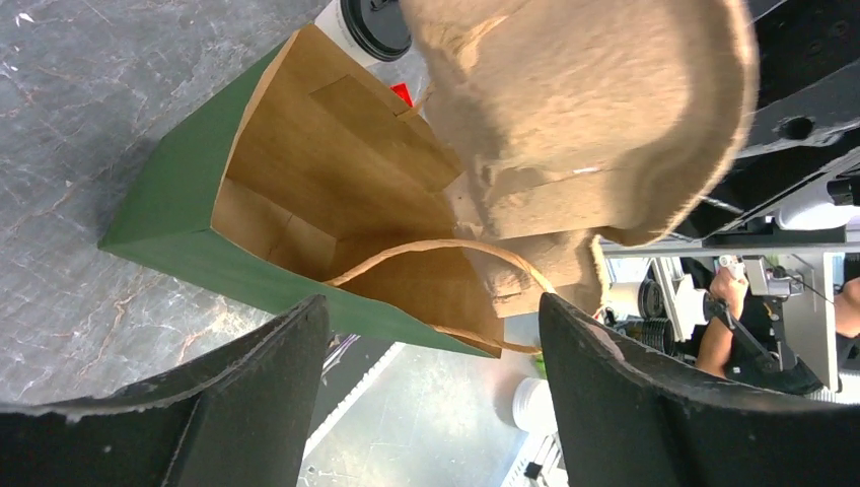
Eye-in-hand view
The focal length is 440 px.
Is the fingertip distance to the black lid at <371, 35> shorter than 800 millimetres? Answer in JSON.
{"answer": true}
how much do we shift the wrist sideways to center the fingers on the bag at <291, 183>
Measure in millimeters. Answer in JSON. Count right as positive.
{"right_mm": -128}
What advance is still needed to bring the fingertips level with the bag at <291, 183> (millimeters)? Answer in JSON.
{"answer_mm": 215}
